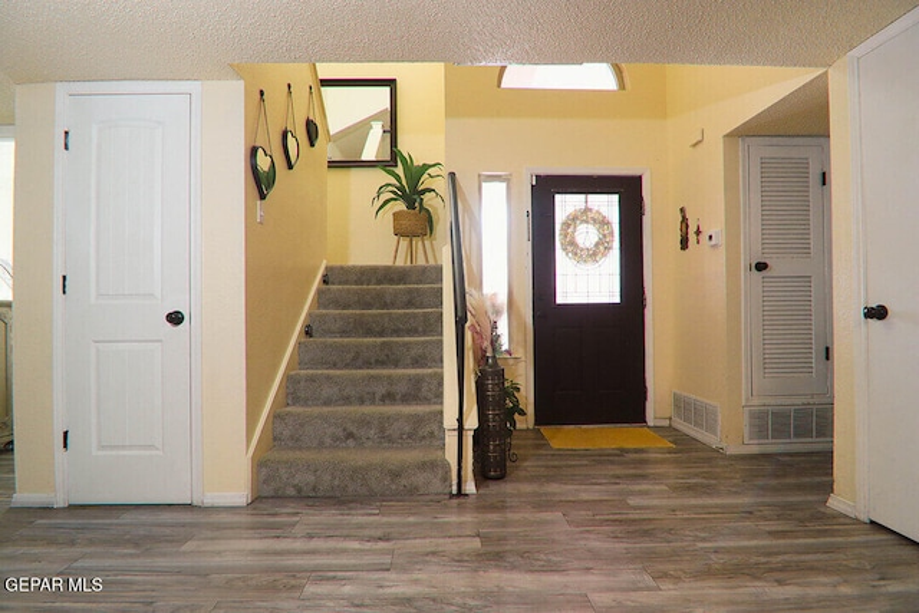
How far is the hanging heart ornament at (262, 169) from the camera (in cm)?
285.4
